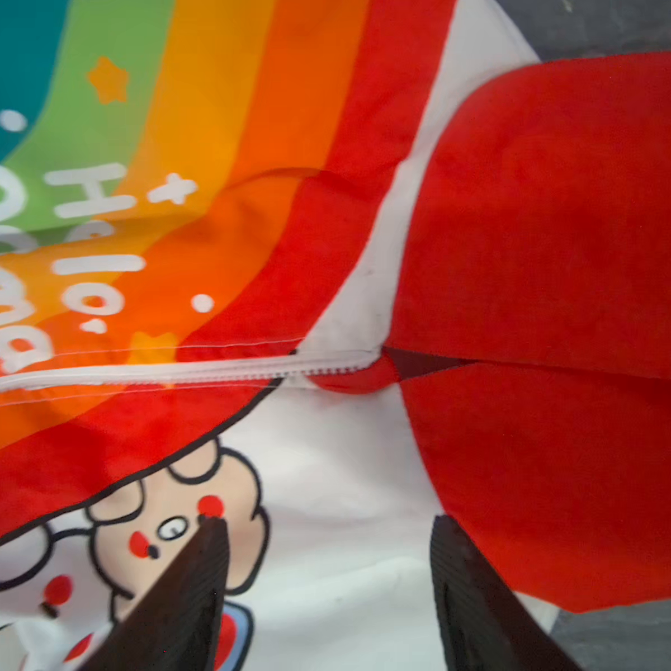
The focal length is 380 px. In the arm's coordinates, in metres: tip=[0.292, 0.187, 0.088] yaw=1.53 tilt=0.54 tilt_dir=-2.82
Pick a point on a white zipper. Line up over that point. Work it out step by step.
White zipper: pixel (306, 362)
Going straight down, the gripper lands at: (351, 469)
Error right in the picture ≈ -0.018 m
Error up in the picture ≈ 0.038 m
Picture right, in the arm's axes = (cos(yaw), sin(yaw)) = (cos(1.53), sin(1.53)) = (0.041, 0.999)
Picture up, in the arm's axes = (-sin(yaw), cos(yaw)) = (-0.999, 0.041)
Move = error right · picture right + error up · picture up = -0.018 · (0.041, 0.999) + 0.038 · (-0.999, 0.041) = (-0.039, -0.016) m
Goal = tip + move = (0.292, 0.187) + (-0.039, -0.016) = (0.253, 0.171) m
Distance to move = √((-0.039)² + (-0.016)²) = 0.042 m
Lined up already (within 0.02 m)? 0.042 ≥ 0.02, so no
